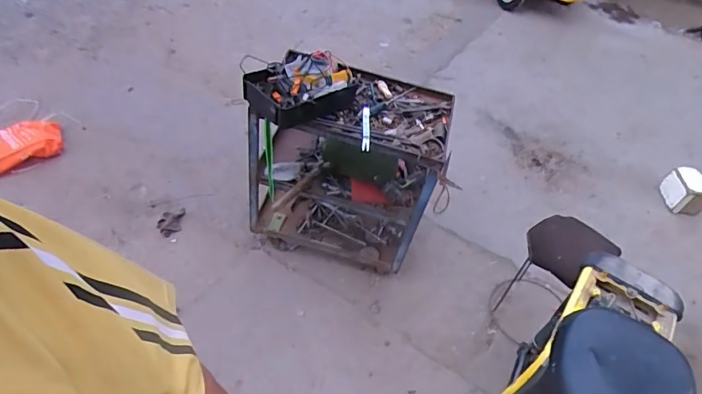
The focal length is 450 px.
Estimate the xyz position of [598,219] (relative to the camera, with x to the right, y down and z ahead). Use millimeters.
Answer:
(1182, 106, 2101)

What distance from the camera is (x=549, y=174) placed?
90.24 inches

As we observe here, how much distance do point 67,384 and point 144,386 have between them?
0.256 feet

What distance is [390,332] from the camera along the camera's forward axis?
5.430 ft

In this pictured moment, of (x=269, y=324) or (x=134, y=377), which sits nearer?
(x=134, y=377)

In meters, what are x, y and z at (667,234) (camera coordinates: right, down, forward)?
(1.505, 0.176, 2.082)

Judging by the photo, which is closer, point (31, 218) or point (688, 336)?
point (31, 218)

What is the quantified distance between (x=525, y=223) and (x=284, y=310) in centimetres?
116.7

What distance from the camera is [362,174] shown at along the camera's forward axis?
67.09 inches

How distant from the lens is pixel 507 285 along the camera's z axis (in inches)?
72.04

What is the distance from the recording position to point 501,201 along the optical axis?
2162 millimetres

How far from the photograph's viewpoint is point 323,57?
1.424 meters

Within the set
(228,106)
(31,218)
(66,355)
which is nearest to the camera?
(66,355)

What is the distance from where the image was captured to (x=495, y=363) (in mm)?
1504

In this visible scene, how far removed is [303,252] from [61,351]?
1567 millimetres

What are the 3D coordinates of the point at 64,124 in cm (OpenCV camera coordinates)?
(-129.5, -32.9, 206.6)

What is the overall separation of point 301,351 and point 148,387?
1.316 metres

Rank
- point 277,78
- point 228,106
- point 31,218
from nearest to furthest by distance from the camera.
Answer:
point 31,218
point 277,78
point 228,106

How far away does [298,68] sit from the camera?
1.360 m

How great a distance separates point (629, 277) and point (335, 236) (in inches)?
40.70

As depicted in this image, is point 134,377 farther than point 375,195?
No

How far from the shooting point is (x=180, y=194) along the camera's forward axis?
1920mm

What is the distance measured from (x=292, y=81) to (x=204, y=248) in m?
0.841
